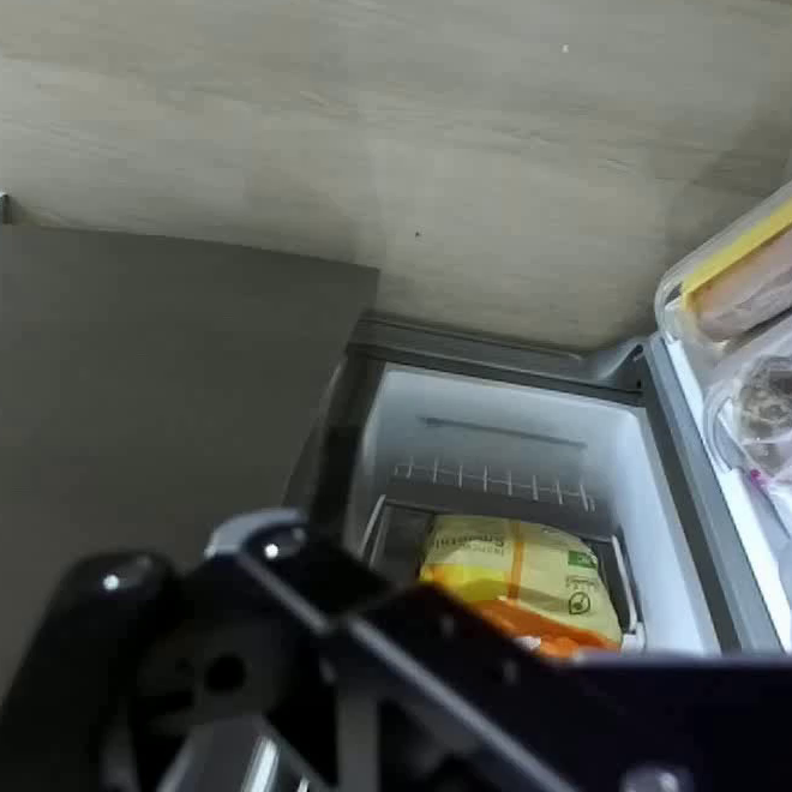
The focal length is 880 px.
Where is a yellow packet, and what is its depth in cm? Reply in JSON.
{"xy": [516, 576], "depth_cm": 89.7}
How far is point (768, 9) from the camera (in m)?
0.93
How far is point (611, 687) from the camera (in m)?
0.09
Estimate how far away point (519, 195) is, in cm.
103.8
